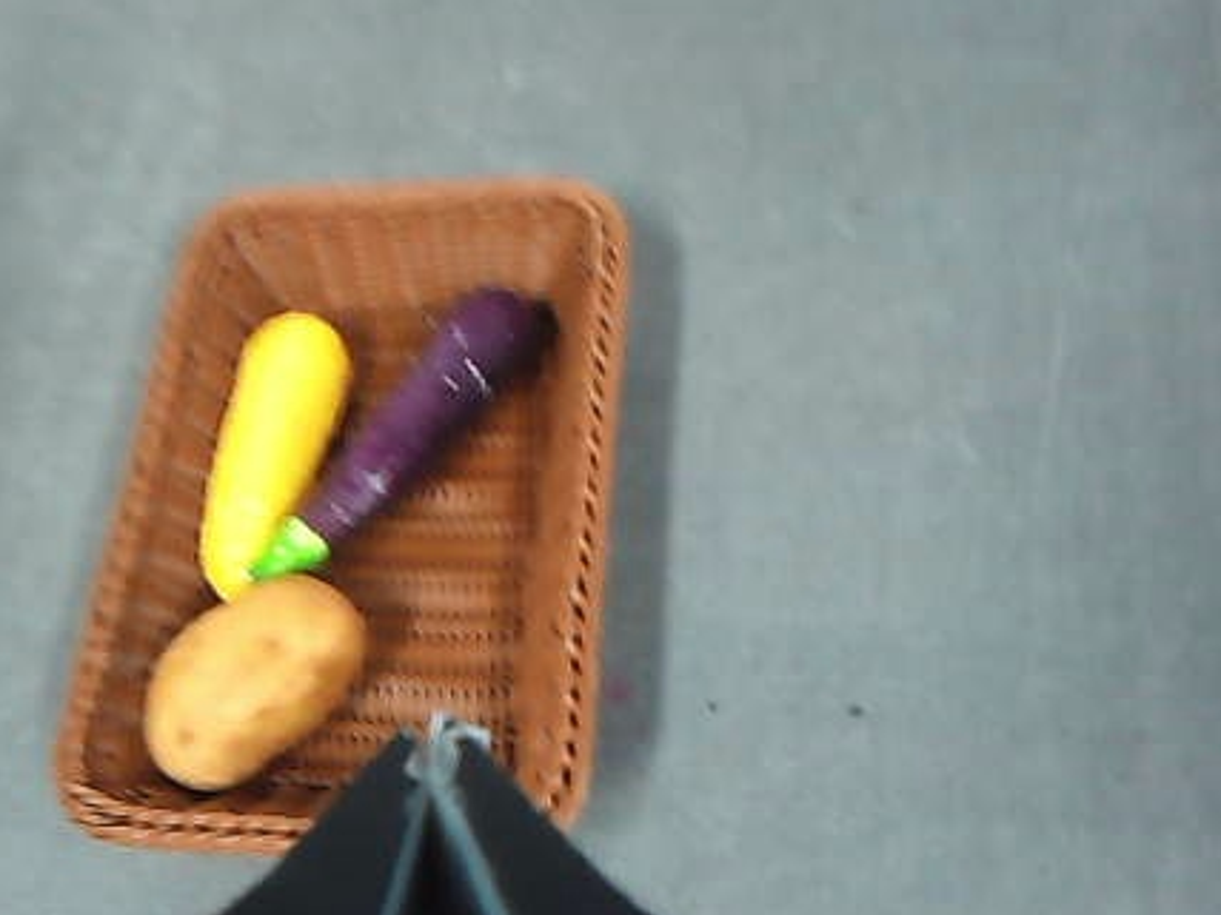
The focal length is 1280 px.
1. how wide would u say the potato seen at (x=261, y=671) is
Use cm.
5.6 centimetres
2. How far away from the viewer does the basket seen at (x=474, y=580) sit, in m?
0.527 metres
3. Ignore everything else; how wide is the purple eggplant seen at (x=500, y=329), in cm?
3.0 centimetres
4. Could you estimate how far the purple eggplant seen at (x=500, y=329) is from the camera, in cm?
53.0 centimetres
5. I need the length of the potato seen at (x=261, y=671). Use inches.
3.5 inches
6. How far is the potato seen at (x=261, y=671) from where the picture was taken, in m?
0.456 metres
